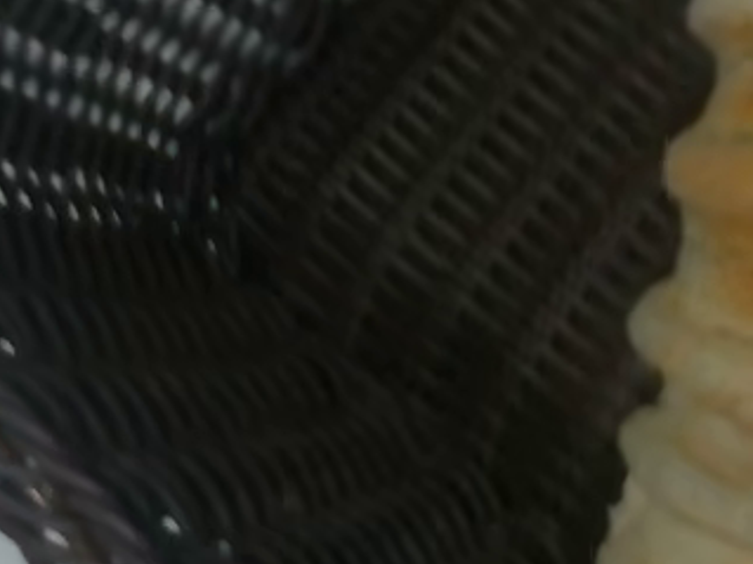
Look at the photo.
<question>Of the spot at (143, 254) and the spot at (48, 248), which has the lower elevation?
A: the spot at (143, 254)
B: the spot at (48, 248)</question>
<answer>A</answer>
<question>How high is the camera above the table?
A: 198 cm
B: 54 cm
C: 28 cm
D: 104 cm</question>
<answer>C</answer>
